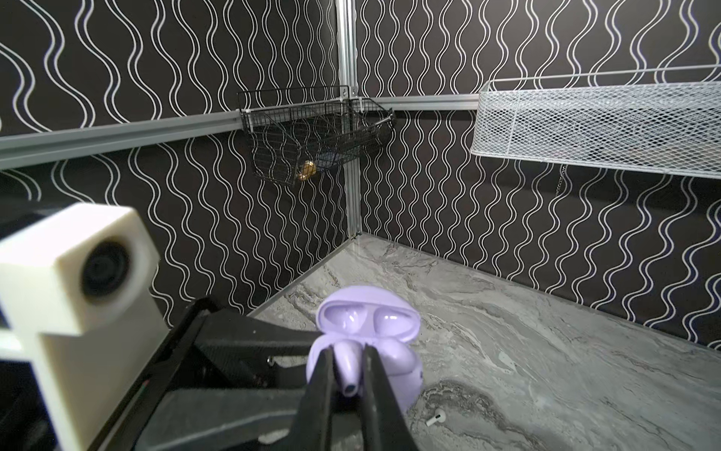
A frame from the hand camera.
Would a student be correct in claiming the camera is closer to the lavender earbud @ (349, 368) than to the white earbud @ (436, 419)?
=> yes
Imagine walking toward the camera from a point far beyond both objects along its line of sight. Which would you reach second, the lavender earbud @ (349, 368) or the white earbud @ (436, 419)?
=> the lavender earbud
